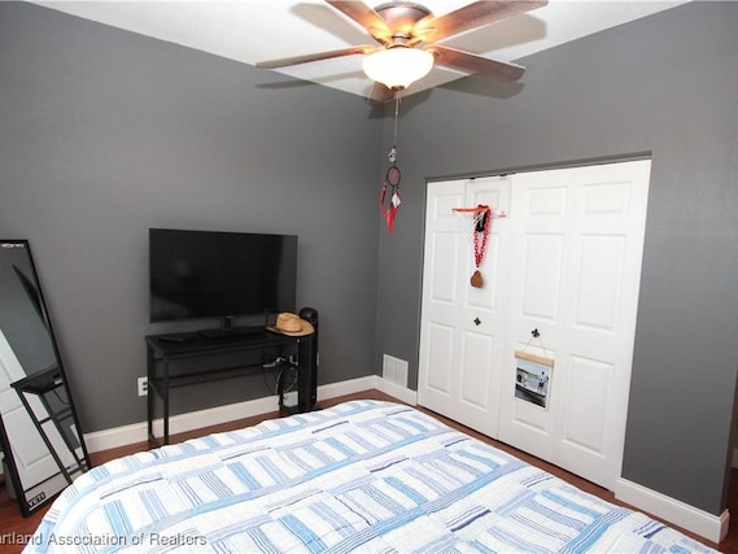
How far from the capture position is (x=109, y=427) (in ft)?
9.79

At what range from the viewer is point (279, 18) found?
2551mm

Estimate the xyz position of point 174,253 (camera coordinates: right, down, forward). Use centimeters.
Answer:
(-128, -15, 292)

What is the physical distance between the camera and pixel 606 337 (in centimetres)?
258

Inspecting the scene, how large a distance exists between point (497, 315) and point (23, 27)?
11.2 feet

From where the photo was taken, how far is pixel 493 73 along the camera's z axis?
211 centimetres

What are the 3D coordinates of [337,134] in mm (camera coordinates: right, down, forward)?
(-263, -1232, 3775)

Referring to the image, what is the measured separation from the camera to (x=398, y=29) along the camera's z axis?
171 centimetres

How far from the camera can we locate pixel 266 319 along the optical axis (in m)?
3.52

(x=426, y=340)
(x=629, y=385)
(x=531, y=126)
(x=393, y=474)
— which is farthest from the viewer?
(x=426, y=340)

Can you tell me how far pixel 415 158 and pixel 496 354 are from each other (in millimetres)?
1778

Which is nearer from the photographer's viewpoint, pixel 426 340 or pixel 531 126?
pixel 531 126

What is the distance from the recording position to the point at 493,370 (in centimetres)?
324

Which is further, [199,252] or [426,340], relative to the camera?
[426,340]

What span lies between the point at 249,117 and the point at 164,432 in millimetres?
2312

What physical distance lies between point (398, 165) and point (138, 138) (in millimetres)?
2057

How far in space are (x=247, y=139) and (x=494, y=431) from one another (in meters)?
2.88

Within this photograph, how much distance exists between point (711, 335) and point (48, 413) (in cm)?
360

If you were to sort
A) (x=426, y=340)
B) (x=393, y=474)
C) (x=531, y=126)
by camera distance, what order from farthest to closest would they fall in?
1. (x=426, y=340)
2. (x=531, y=126)
3. (x=393, y=474)

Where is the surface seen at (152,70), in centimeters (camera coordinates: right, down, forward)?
(-142, -135, 292)

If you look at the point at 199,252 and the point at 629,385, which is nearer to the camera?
the point at 629,385

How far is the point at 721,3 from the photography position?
2068mm

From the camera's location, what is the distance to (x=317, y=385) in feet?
12.2
